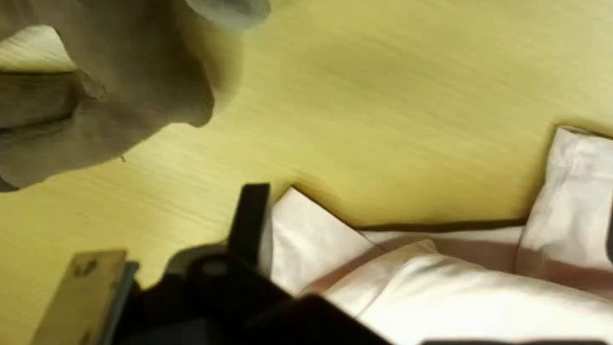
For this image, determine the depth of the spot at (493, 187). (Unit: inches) approximately 13.2 inches
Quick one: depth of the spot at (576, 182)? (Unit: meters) approximately 0.312 meters
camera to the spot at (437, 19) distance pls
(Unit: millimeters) approximately 297 millimeters
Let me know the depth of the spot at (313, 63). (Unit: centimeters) approximately 31.2 centimeters
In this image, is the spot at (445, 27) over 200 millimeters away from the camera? yes
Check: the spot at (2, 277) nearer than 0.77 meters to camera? yes
